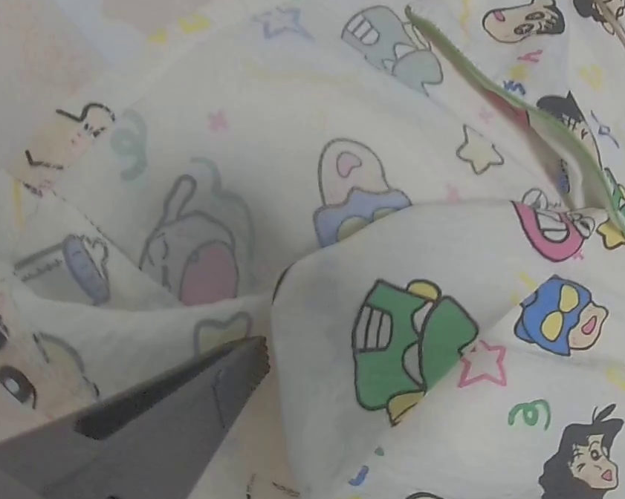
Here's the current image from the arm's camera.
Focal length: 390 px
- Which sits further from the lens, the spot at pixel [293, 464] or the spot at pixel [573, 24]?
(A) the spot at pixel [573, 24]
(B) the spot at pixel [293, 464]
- A
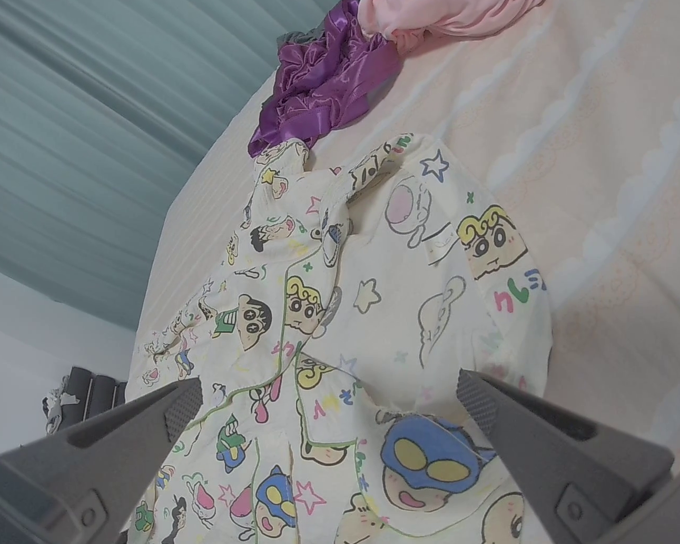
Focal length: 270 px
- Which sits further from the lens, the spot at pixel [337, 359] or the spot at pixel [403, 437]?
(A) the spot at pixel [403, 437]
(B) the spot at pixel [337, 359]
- B
